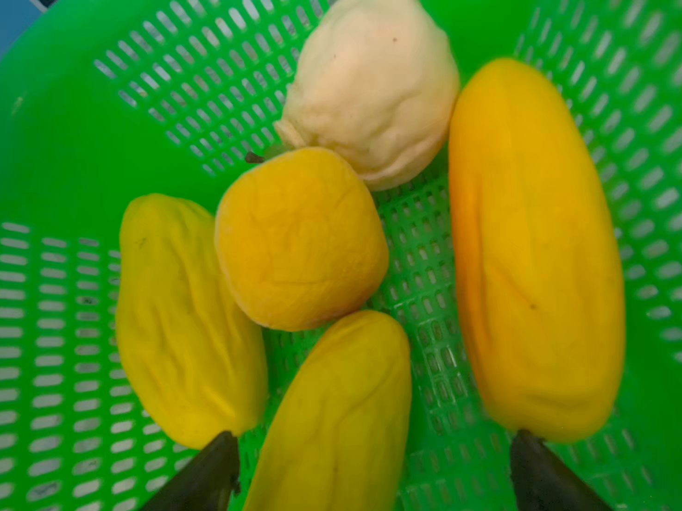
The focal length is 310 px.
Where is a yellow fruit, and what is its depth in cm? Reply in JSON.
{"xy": [534, 244], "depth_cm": 9.5}
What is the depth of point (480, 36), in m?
0.13
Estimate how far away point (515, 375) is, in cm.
9.0
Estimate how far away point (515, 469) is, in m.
0.09
